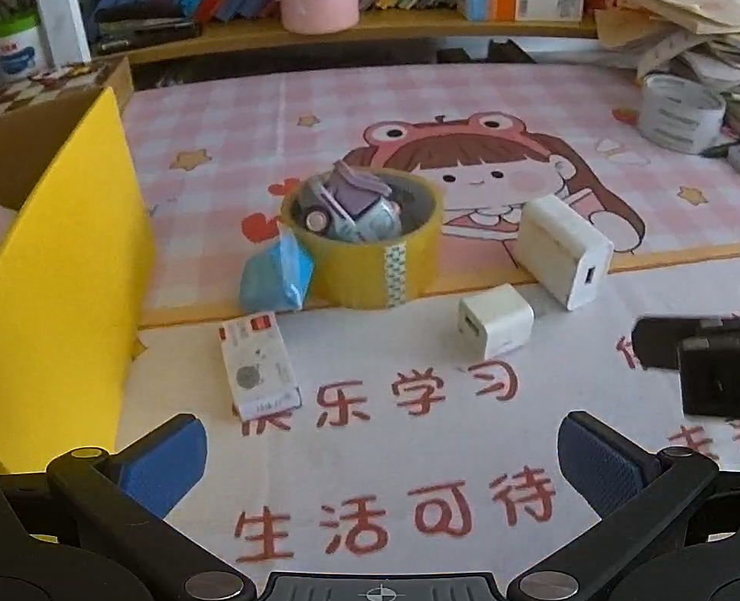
What's the distance to the point at column 112, row 358 from the camera position?
=> It's roughly 0.258 metres from the lens.
Is the point at column 459, row 69 farther from the camera than the point at column 681, row 300?
=> yes
Depth check: which is nearer the camera, the point at column 495, row 104 or the point at column 316, row 560?
=> That would be the point at column 316, row 560.
Does the gap between the lens and the point at column 550, row 108 exceed 0.66 metres?
=> no
Find the depth of the point at column 468, row 343.
=> That's 0.281 metres.
Not the pixel distance, the real one: how far is the point at column 550, row 108 from the point at column 112, row 358?
=> Roughly 0.428 metres.
